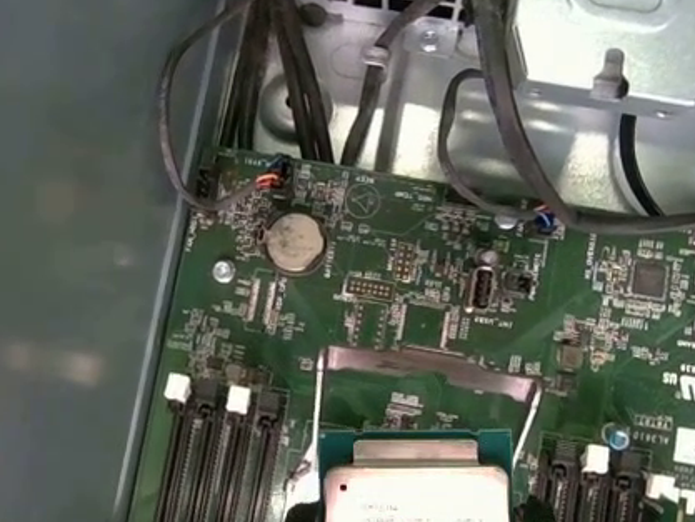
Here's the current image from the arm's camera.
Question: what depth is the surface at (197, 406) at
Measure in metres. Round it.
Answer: 0.22 m

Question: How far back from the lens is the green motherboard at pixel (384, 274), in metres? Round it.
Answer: 0.23 m

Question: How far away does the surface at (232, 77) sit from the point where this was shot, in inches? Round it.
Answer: 10 in

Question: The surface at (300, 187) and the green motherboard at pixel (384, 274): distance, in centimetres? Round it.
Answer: 4 cm

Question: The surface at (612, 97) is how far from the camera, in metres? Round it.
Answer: 0.15 m

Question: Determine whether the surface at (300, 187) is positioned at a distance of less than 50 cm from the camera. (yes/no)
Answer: Yes

